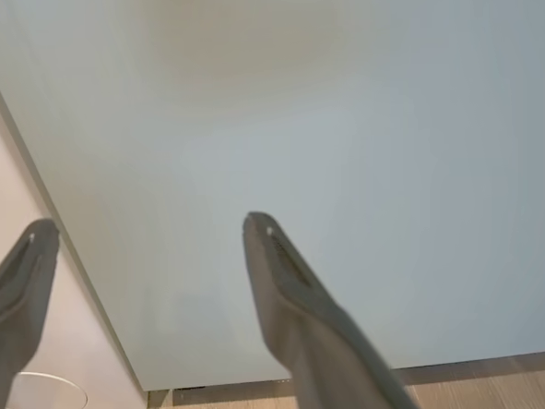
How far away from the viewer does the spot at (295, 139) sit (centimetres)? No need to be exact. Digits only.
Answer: 29
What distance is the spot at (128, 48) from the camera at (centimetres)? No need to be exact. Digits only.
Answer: 22
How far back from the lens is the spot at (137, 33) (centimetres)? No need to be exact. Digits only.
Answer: 22
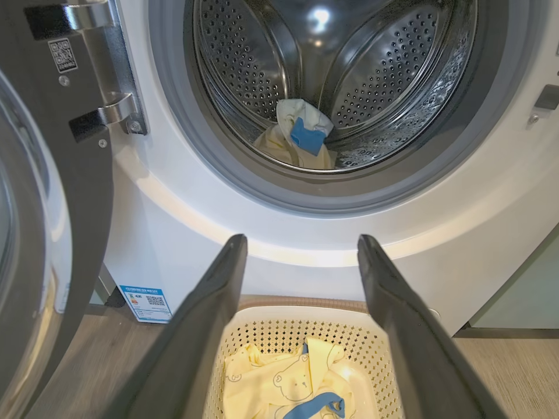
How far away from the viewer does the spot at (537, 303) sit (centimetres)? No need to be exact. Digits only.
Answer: 43
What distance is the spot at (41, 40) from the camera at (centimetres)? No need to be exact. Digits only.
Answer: 18
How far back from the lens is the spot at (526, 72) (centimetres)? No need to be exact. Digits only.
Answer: 23
